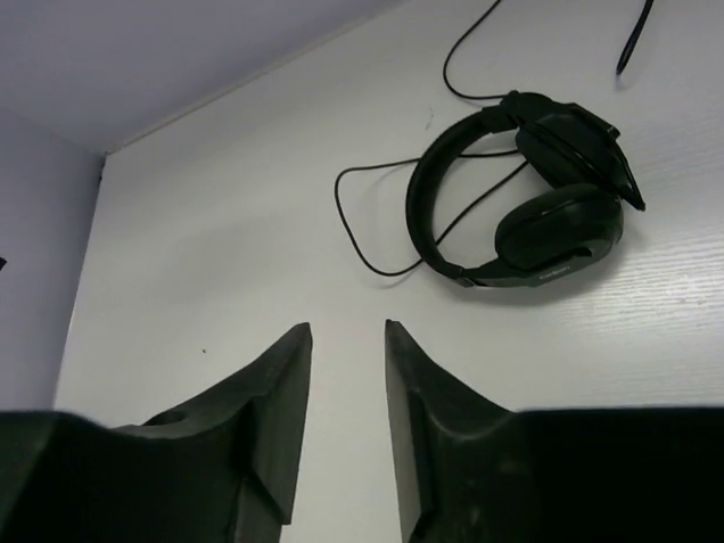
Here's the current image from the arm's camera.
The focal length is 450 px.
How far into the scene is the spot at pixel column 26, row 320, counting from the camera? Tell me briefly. About 0.743 m from the camera.
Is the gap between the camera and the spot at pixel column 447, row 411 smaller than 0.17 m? Yes.
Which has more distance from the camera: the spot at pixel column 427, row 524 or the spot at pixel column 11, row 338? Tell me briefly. The spot at pixel column 11, row 338 is the farther one.
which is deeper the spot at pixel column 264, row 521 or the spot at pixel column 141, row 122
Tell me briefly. The spot at pixel column 141, row 122 lies farther out.
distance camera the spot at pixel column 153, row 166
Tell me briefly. Roughly 0.743 m.
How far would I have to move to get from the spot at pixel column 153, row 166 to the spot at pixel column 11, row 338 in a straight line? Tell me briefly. My estimate is 0.360 m.
